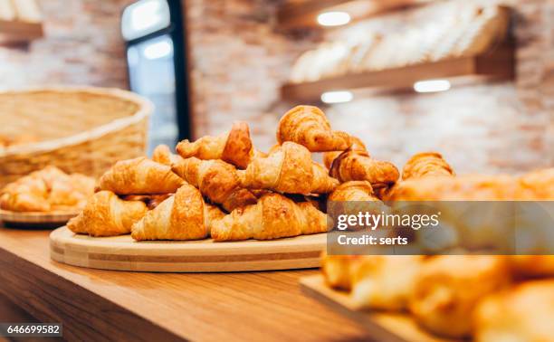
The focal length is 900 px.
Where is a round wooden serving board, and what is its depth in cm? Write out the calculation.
Pixel: (186, 254)
Endpoints: (50, 251), (319, 254)
Apparent span = √((319 - 50)² + (254 - 251)²) = 269 px
True span ≈ 32.1 cm
Distance from the camera = focal length · true span / apparent span = 900 · 32.1 / 269 = 107.4 cm
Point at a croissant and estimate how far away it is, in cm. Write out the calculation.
Pixel: (270, 220)
Endpoints: (212, 226), (325, 214)
Apparent span = √((325 - 212)² + (226 - 214)²) = 114 px
True span ≈ 13.7 cm
Distance from the camera = focal length · true span / apparent span = 900 · 13.7 / 114 = 108.2 cm
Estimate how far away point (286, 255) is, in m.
1.052
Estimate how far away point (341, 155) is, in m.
1.172
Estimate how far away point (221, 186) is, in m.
1.091
